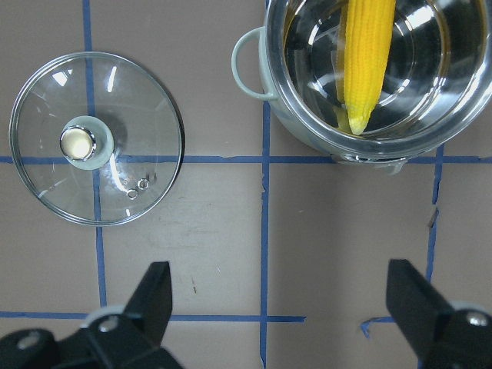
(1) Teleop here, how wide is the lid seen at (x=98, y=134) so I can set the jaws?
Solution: Roughly 227 mm
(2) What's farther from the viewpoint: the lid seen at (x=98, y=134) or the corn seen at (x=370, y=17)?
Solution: The lid
